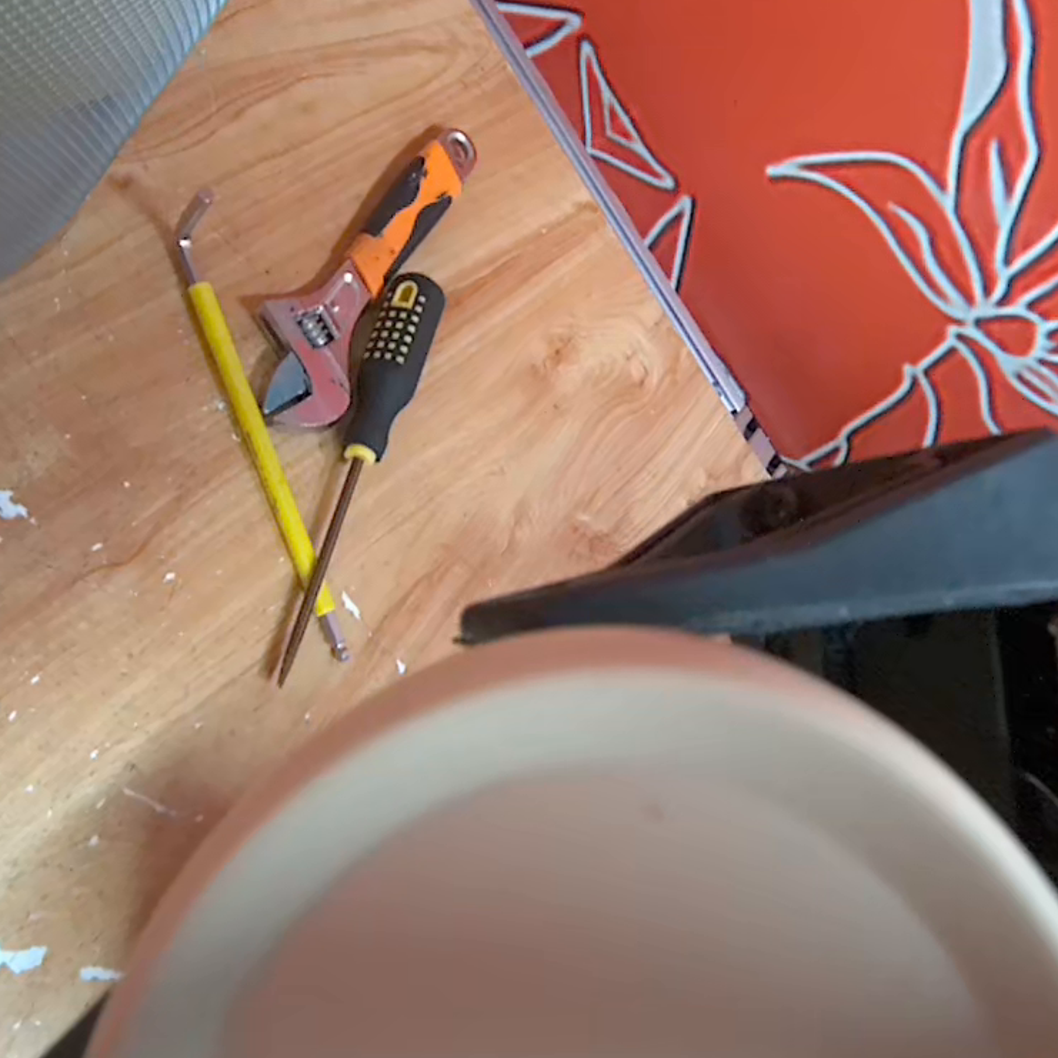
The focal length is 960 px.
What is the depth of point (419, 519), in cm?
45.3
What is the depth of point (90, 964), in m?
0.32
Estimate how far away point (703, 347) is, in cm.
71.5
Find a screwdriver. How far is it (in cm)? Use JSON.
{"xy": [404, 319], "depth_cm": 44.8}
